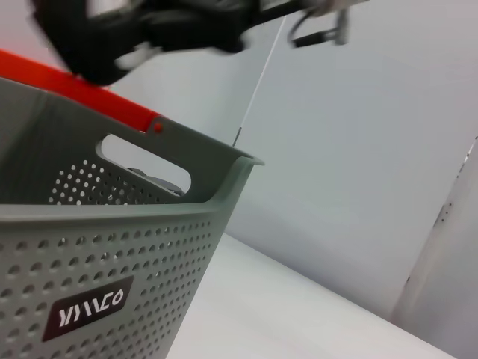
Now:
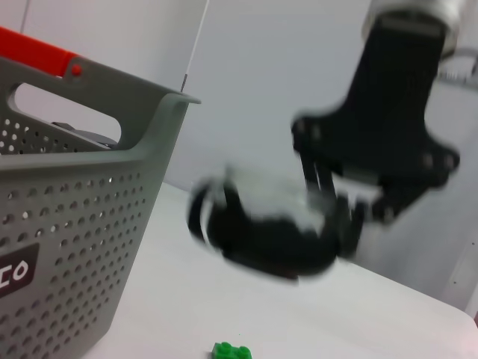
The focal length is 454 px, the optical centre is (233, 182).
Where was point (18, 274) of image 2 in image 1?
[115, 300]
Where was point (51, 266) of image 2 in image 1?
[138, 296]
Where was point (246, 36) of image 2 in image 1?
[300, 96]
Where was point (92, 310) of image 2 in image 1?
[157, 339]
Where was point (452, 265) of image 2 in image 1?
out of view
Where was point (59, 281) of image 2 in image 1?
[140, 309]
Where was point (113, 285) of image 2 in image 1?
[175, 318]
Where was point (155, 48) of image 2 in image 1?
[216, 103]
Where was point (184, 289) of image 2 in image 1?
[229, 330]
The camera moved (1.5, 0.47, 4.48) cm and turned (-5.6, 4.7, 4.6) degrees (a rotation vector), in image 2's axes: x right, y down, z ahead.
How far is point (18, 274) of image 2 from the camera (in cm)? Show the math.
In image 1: (115, 300)
Lens distortion: small
Without the rotation = (115, 300) rotated by (5.6, -4.7, -4.6) degrees = (86, 266)
Parallax in x = 86 - 18 = 68 px
Pixels from centre = 86 - 233 = -147 px
Depth = (focal length × move right - pixels from centre × move ahead) / parallax = (454 × 1.5 - (-147) × 4.48) / 68 = (681 - (-658.56)) / 68 = 1339.56 / 68 = 19.7 cm
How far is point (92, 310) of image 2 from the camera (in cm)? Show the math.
In image 1: (157, 339)
Lens distortion: small
Without the rotation = (157, 339) rotated by (5.6, -4.7, -4.6) degrees = (132, 300)
Parallax in x = 132 - 92 = 40 px
Pixels from centre = 132 - 233 = -101 px
Depth = (focal length × move right - pixels from centre × move ahead) / parallax = (454 × 1.5 - (-101) × 4.48) / 40 = (681 - (-452.48)) / 40 = 1133.48 / 40 = 28.3 cm
